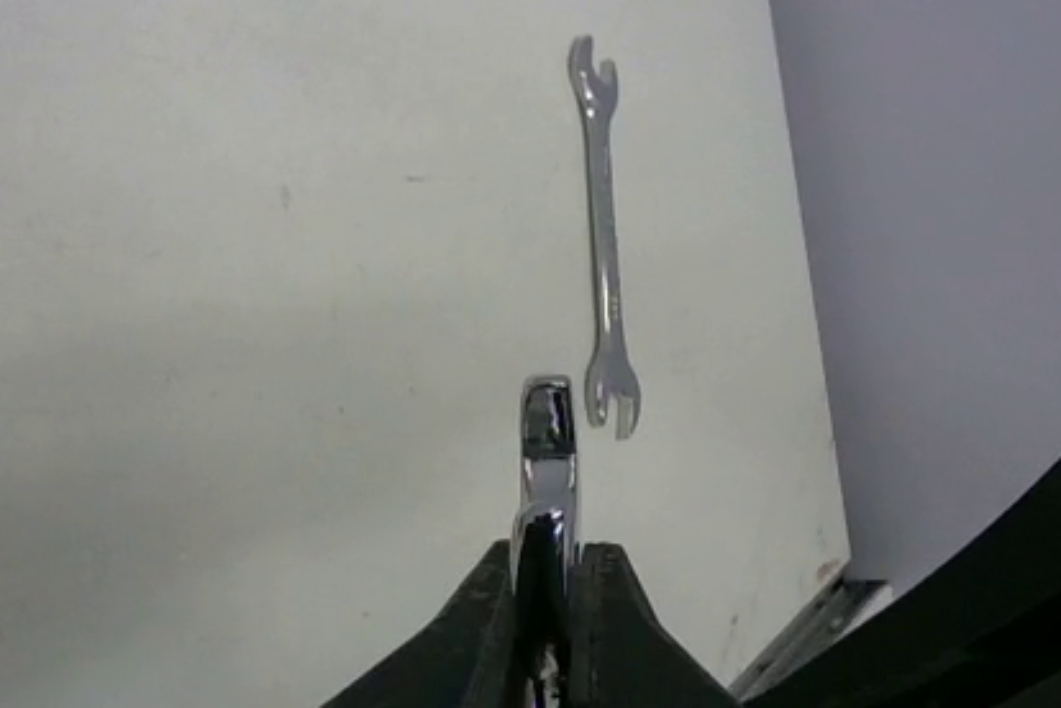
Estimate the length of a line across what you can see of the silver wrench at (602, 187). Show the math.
Real size ~ 15.4 cm
Edges: (597, 67), (612, 397)
Size in the image = sqrt((612 - 597)**2 + (397 - 67)**2) = 330 px
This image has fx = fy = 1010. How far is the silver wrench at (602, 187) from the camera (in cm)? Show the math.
Distance from the camera = focal length * real size / size in the image = 1010 * 15.4 / 330 = 47.1 cm
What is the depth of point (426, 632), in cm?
10.6
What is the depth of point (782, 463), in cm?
63.1
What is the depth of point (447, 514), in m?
0.359
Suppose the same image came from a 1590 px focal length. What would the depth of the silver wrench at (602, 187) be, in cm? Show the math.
Distance from the camera = focal length * real size / size in the image = 1590 * 15.4 / 330 = 74.2 cm
